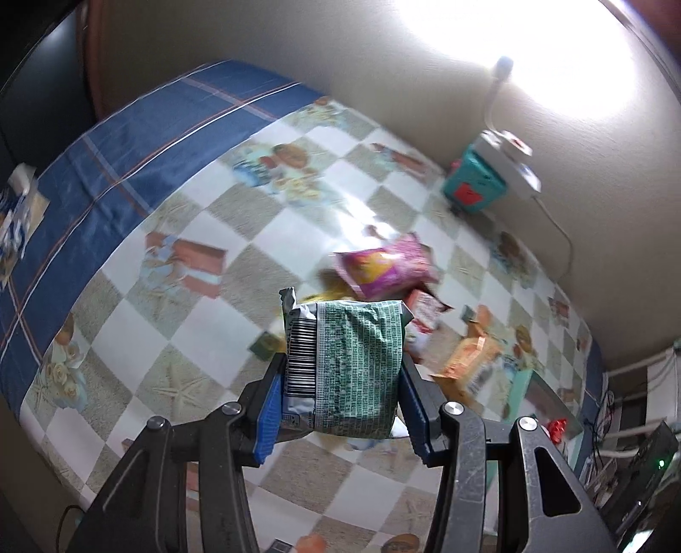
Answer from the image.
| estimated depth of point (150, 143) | 24.6 centimetres. |
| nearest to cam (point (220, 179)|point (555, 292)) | Point (220, 179). |
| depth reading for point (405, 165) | 37.5 centimetres. |
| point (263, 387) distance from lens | 8.8 centimetres. |
